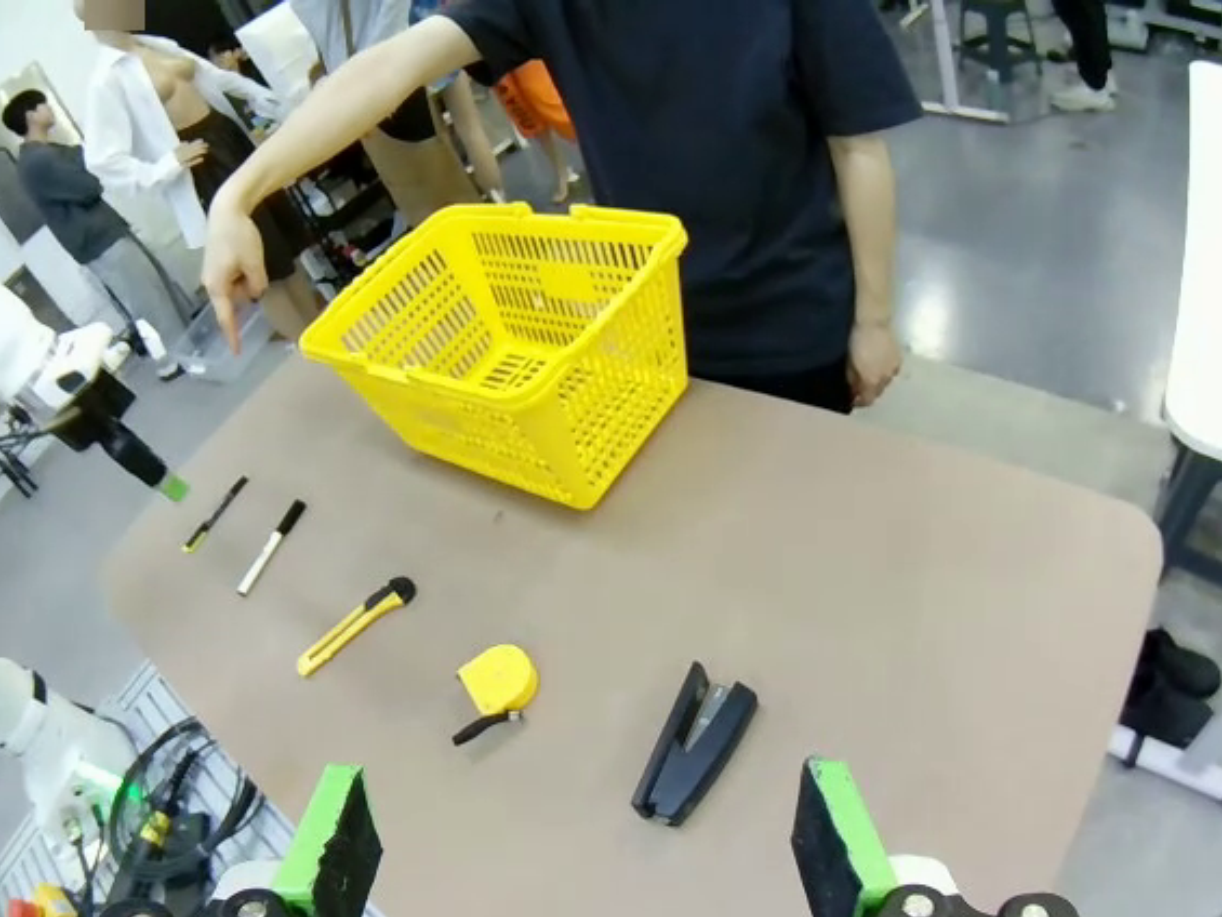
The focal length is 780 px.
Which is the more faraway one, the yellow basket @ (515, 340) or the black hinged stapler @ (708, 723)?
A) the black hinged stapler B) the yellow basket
B)
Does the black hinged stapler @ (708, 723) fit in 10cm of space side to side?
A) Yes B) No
A)
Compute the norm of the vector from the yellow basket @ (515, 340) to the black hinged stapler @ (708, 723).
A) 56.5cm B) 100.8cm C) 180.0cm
A)
